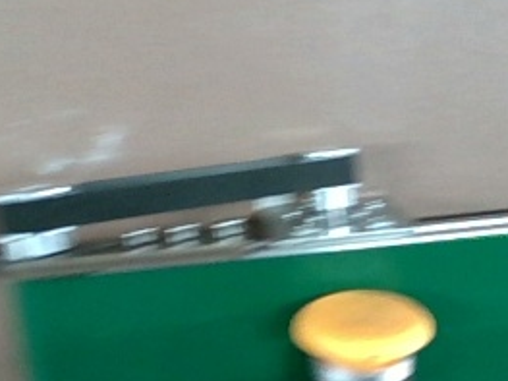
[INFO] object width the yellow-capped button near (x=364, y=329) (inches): 1.0
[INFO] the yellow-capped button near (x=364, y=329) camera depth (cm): 23.3
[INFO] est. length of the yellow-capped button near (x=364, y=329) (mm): 46
